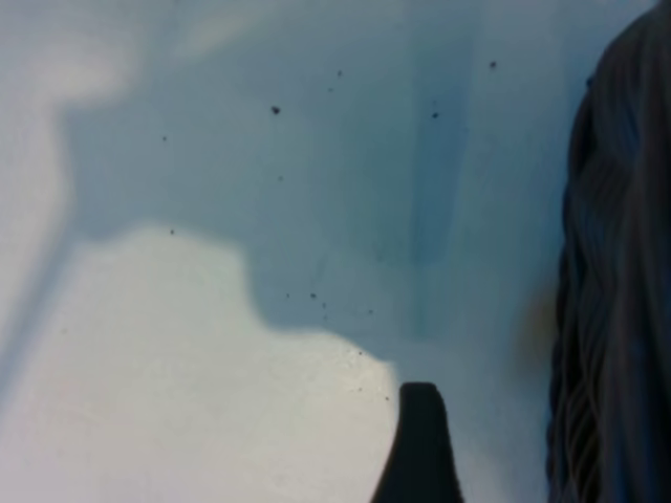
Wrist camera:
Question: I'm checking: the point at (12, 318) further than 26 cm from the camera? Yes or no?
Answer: No

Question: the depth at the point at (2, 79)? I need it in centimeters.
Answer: 13.4 cm

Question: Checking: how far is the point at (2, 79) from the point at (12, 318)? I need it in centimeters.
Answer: 6.3 cm

